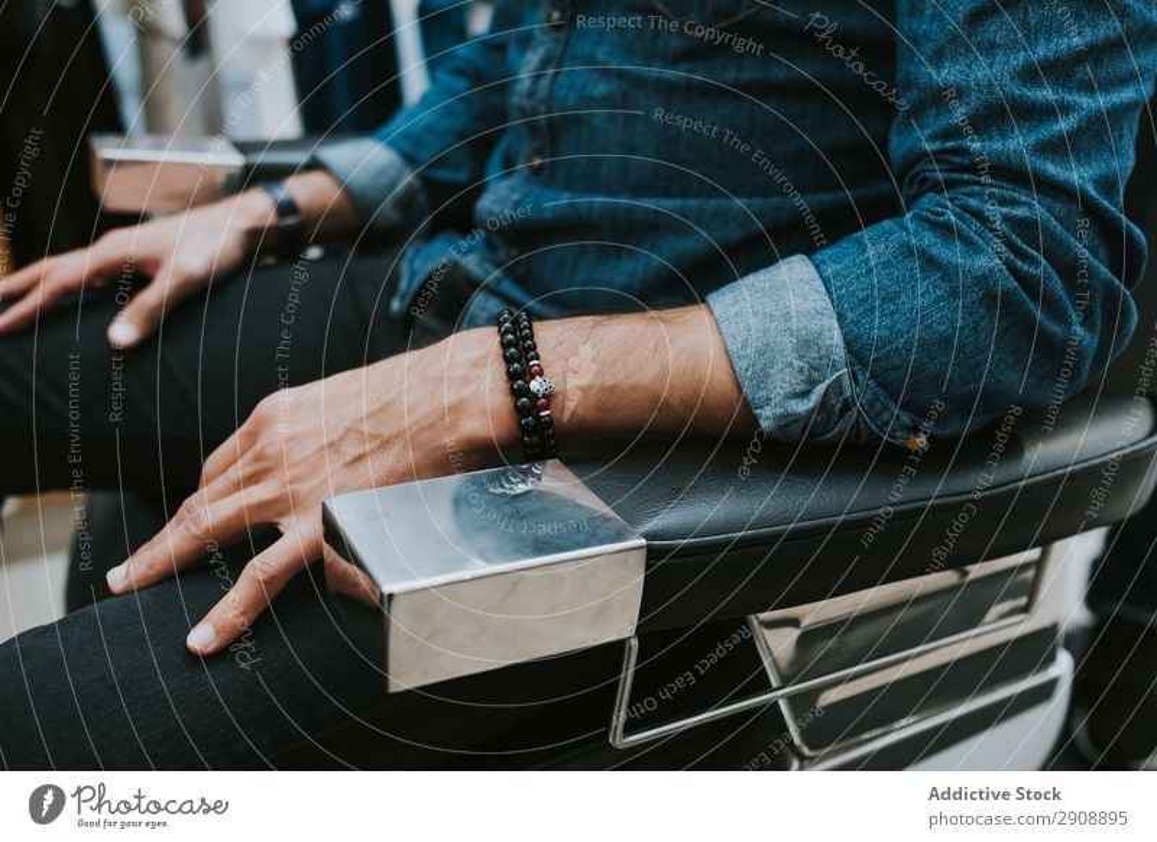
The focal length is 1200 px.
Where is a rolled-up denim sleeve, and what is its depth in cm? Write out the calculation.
Position in the image: (788, 353)
Edge pixels: (754, 272), (827, 440)
Size in the image = √((827 − 754)² + (440 − 272)²) = 183 px
True size ≈ 8.7 cm
Distance = focal length × true size / size in the image = 1200 × 8.7 / 183 = 57.0 cm
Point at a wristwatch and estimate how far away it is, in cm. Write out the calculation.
Position in the image: (287, 220)
Edge pixels: (275, 181), (295, 256)
Size in the image = √((295 − 275)² + (256 − 181)²) = 78 px
True size ≈ 5.5 cm
Distance = focal length × true size / size in the image = 1200 × 5.5 / 78 = 84.6 cm
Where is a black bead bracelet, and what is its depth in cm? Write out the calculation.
Position in the image: (528, 385)
Edge pixels: (511, 310), (544, 459)
Size in the image = √((544 − 511)² + (459 − 310)²) = 153 px
True size ≈ 7.4 cm
Distance = focal length × true size / size in the image = 1200 × 7.4 / 153 = 58.0 cm
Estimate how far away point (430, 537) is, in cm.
49.4
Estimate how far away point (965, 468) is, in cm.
57.2
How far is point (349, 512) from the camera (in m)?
0.50
